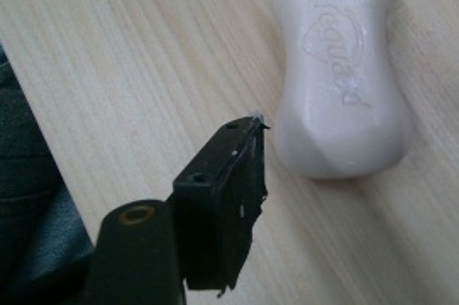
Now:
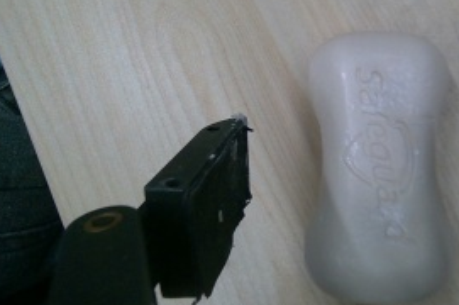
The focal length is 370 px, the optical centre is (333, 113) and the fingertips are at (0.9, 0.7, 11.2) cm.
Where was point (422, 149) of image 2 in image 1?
[370, 31]
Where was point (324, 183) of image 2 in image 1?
[287, 73]
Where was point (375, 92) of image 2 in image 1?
out of view
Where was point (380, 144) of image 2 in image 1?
[332, 30]
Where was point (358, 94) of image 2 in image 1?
out of view
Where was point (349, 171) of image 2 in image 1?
[307, 55]
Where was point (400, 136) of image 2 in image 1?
[349, 21]
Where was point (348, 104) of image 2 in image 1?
[301, 0]
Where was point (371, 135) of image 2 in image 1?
[324, 23]
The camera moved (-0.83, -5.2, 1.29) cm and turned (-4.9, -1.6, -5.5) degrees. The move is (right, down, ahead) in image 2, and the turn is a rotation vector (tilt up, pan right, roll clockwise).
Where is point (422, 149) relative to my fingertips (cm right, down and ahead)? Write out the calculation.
Match in image 1: (370, 31)
Lens distortion: small
Corrected for the turn = (370, 31) rotated by (4.9, 1.6, 5.5) degrees = (391, 1)
Shift in y = 1 - 149 = -148 px
Pixels from centre = 1 - 113 = -112 px
Depth = (focal length * move down - pixels from centre * move ahead) / shift = (370 * (-5.2) - (-112) * 1.29) / (-148) = (-1924 - (-144.48)) / (-148) = -1779.52 / (-148) = 12.0 cm
Right of the camera = (x - centre x) * depth / focal length = (422 - 333) * 12.0 / 370 = 2.9 cm
Down from the camera = (y - centre y) * depth / focal length = (149 - 113) * 12.0 / 370 = 1.2 cm
Offset = (right, down, depth) - fingertips = (2.9, 1.2, 12.0) - (0.9, 0.7, 11.2) = (2.0, 0.5, 0.8) cm
Between the fingers? maybe
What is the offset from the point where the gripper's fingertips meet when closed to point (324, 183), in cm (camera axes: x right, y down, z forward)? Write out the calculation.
Match in image 1: (287, 73)
Lens distortion: small
Corrected for the turn = (287, 73) rotated by (4.9, 1.6, 5.5) degrees = (303, 37)
Shift in y = 37 - 183 = -146 px
Pixels from centre = 37 - 113 = -76 px
Depth = (focal length * move down - pixels from centre * move ahead) / shift = (370 * (-5.2) - (-76) * 1.29) / (-146) = (-1924 - (-98.04)) / (-146) = -1825.96 / (-146) = 12.5 cm
Right of the camera = (x - centre x) * depth / focal length = (324 - 333) * 12.5 / 370 = -0.3 cm
Down from the camera = (y - centre y) * depth / focal length = (183 - 113) * 12.5 / 370 = 2.4 cm
Offset = (right, down, depth) - fingertips = (-0.3, 2.4, 12.5) - (0.9, 0.7, 11.2) = (-1.2, 1.7, 1.3) cm
Between the fingers? no
